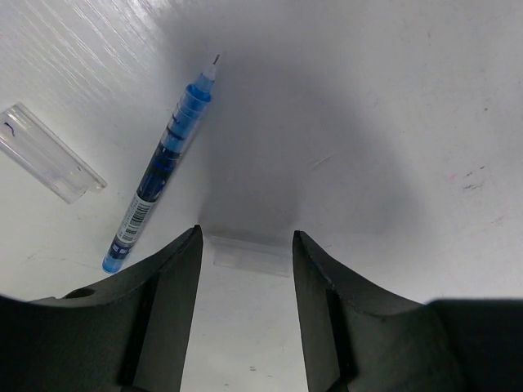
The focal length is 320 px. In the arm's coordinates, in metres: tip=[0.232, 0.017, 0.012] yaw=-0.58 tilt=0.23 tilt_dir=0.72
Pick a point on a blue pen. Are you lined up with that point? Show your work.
Blue pen: pixel (197, 97)
Going straight down, the gripper lands at: (247, 223)
Gap right in the image ≈ -0.016 m
Gap up in the image ≈ 0.066 m
Image right, in the arm's axes = (cos(yaw), sin(yaw)) = (cos(-0.58), sin(-0.58)) = (0.836, -0.548)
Image up, in the arm's axes = (-sin(yaw), cos(yaw)) = (0.548, 0.836)
Move = gap right · image right + gap up · image up = -0.016 · (0.836, -0.548) + 0.066 · (0.548, 0.836) = (0.023, 0.064) m
New position = tip + move = (0.232, 0.017) + (0.023, 0.064) = (0.255, 0.081) m
Length of the move = √(0.023² + 0.064²) = 0.068 m
Lined up (within 0.02 m)? 0.068 ≥ 0.02, so no
